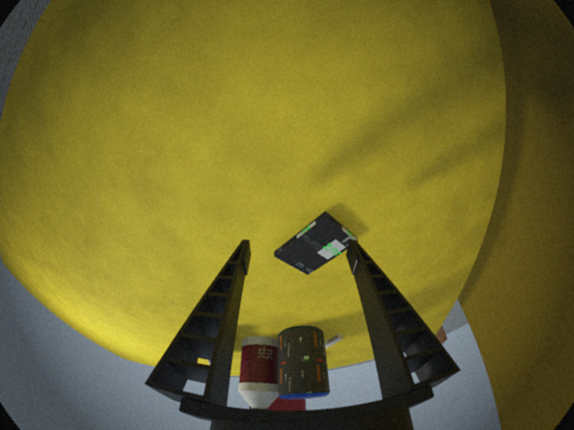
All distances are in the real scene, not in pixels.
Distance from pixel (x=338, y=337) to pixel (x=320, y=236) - 25.5 cm
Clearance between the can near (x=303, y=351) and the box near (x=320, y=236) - 13.8 cm
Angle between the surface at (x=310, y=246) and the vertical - 90°
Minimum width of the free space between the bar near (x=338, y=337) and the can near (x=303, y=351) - 3.1 cm
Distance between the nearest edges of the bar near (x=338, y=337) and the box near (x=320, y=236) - 20.6 cm
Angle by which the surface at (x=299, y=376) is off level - 90°
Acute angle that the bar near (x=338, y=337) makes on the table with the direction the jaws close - 68°
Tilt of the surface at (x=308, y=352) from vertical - 0°
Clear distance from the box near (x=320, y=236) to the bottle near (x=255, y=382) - 19.9 cm
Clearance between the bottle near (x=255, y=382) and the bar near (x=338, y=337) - 7.8 cm
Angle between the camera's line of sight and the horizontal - 52°
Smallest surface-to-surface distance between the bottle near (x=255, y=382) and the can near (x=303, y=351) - 1.3 cm
